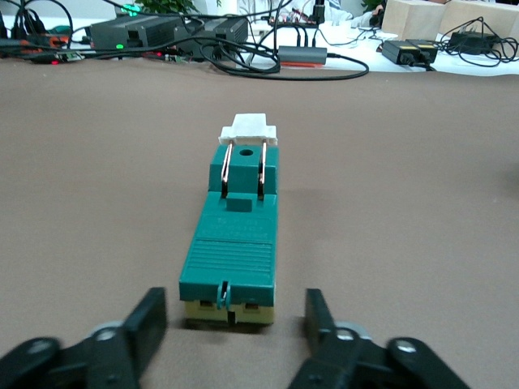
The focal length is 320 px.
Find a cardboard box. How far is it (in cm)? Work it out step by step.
Location: (415, 19)
Edges: (383, 19), (441, 19)
Size in the image = 441 - 383 = 58 px
Physical size ~ 15.8 cm
Depth = focal length * physical size / size in the image = 320 * 15.8 / 58 = 87.2 cm
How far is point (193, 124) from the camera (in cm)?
35.7
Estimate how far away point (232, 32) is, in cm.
61.4
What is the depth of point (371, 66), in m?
0.60
